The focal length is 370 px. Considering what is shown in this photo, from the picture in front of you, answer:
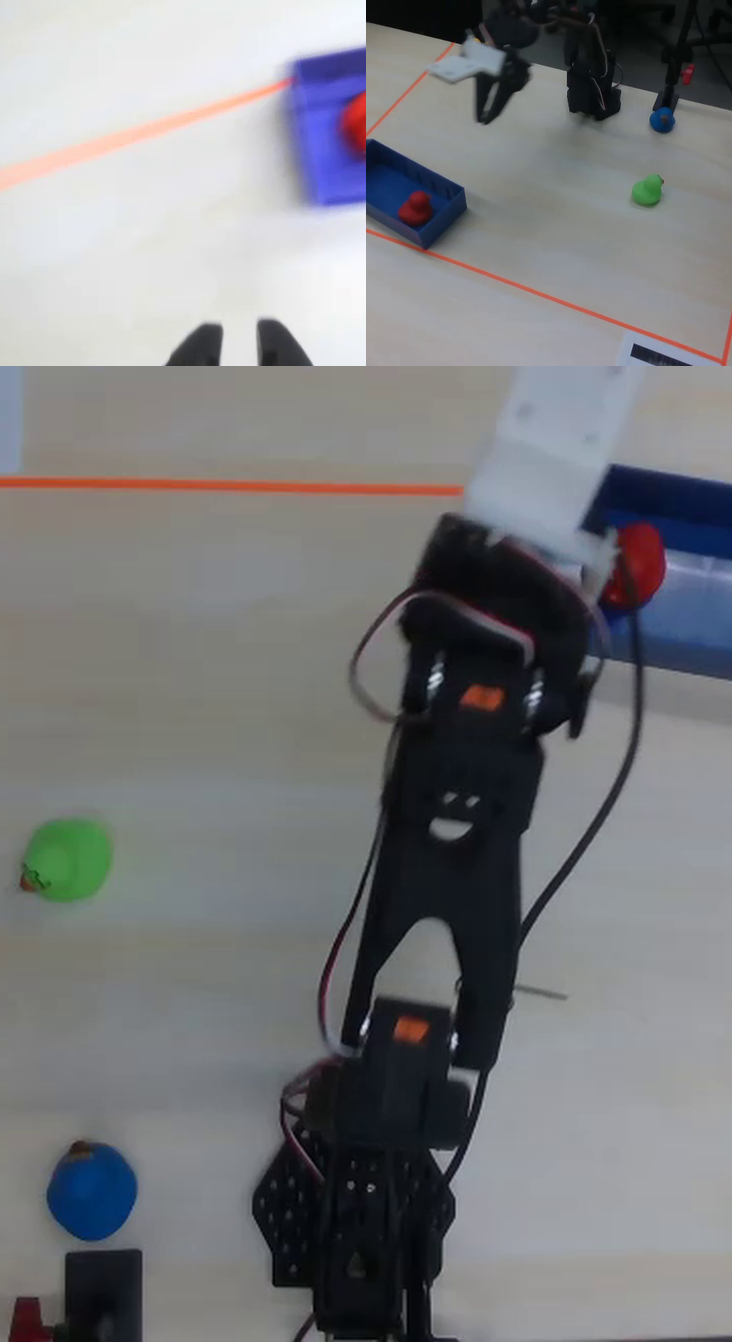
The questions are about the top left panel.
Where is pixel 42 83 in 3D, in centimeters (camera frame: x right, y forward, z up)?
(-13.4, 36.5, 9.4)

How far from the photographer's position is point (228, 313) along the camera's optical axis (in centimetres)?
26.1

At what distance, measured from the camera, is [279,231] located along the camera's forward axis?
0.910 feet

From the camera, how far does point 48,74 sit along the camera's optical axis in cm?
36.8

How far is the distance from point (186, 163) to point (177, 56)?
0.103m

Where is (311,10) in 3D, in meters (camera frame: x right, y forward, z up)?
(0.112, 0.335, 0.148)

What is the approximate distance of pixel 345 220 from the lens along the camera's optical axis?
270mm

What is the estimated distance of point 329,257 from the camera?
0.862 ft

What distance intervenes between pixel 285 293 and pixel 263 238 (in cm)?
4.4

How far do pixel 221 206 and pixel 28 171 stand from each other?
18.0 cm

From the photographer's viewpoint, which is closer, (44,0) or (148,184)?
(148,184)

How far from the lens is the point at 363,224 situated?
10.50 inches

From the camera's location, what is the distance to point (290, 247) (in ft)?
0.890

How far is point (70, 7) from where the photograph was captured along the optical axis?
39.4 cm

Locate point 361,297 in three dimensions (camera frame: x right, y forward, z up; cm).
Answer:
(12.4, 24.9, -8.0)

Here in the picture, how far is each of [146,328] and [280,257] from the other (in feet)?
0.376

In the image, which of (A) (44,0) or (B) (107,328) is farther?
(A) (44,0)

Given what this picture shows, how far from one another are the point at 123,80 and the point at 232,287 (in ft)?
0.688

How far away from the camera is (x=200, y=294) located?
271 millimetres

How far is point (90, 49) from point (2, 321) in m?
0.260

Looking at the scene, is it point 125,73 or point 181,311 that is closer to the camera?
point 181,311
